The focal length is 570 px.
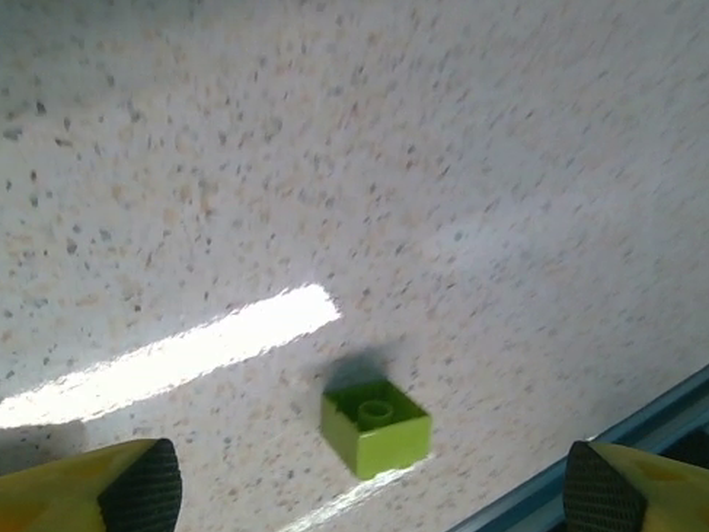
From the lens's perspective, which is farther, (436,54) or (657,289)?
(657,289)

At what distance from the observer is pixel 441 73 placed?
21.0 centimetres

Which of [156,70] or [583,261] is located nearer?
[156,70]

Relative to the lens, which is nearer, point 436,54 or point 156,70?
point 156,70

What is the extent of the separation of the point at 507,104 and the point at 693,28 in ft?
0.402

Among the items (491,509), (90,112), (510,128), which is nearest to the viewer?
(90,112)

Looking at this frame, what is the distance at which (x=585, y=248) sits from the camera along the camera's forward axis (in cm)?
27.7

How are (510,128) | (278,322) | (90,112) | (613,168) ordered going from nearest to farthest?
(90,112) < (278,322) < (510,128) < (613,168)

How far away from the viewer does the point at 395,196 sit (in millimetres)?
215

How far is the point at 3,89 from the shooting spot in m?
0.148

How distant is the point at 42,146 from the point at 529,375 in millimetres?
232

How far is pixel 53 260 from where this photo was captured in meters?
0.165

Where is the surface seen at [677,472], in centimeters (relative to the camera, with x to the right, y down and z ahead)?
(4.4, 2.8, 7.6)

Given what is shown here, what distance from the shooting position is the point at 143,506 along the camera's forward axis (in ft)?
0.262

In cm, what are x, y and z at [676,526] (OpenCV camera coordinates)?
(3.6, 2.9, 6.2)

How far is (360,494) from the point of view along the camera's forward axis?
0.250 meters

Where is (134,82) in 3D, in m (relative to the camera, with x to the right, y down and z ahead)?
(-0.063, -0.053, 0.162)

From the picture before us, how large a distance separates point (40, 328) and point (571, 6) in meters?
0.231

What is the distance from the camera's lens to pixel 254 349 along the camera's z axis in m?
0.204

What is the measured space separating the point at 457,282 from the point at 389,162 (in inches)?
2.51

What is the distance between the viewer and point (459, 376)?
0.849 feet

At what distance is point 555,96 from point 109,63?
175mm

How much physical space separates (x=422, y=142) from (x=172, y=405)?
0.131 m
